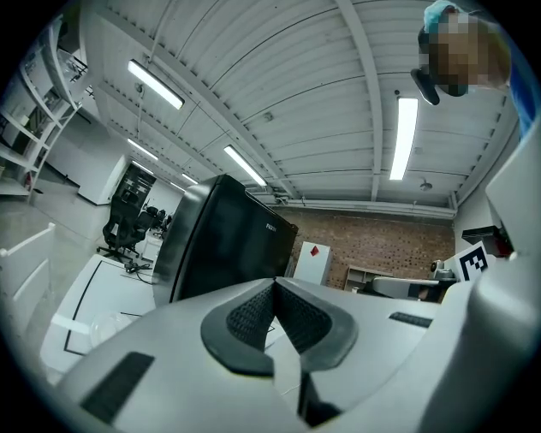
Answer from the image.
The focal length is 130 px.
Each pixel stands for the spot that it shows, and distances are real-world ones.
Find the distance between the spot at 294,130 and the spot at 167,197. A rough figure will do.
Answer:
approximately 5.7 metres
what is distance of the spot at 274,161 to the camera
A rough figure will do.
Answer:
approximately 2.6 metres
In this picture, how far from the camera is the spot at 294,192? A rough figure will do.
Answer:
approximately 3.4 metres
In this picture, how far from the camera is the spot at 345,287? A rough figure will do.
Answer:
approximately 2.2 metres
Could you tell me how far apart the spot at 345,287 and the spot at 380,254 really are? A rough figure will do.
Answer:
approximately 1.0 metres
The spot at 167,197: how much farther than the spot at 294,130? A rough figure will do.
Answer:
approximately 3.0 metres
